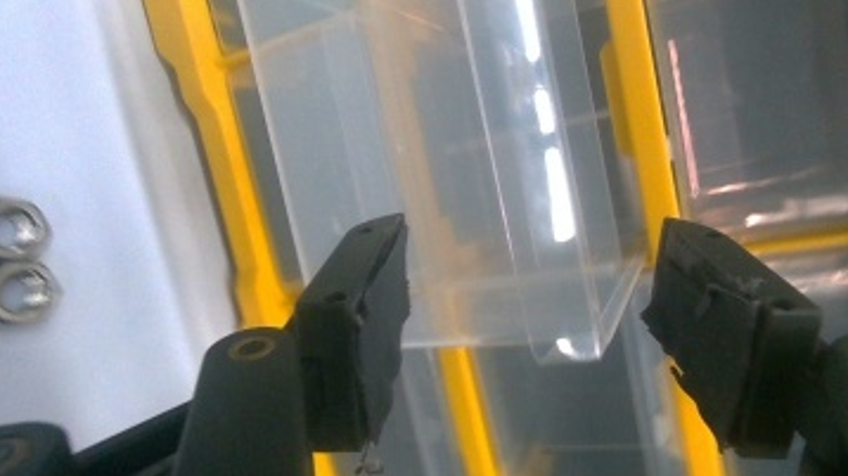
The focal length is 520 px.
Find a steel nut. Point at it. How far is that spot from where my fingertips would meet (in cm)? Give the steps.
Where the fingertips would meet: pixel (520, 259), depth ≈ 11.2 cm
Steel nut: pixel (15, 233), depth ≈ 18.1 cm
Ahead = object depth − fingertip depth = 18.1 − 11.2 = 6.9 cm
Right of the fingertips ≈ -17.3 cm
Down from the fingertips ≈ -0.5 cm
Straight-line distance = √(ahead² + right² + down²) = √(6.9² + (-17.3)² + (-0.5)²) = 18.6 cm
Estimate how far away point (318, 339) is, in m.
0.073
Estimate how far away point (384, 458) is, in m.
0.251
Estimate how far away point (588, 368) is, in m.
0.212
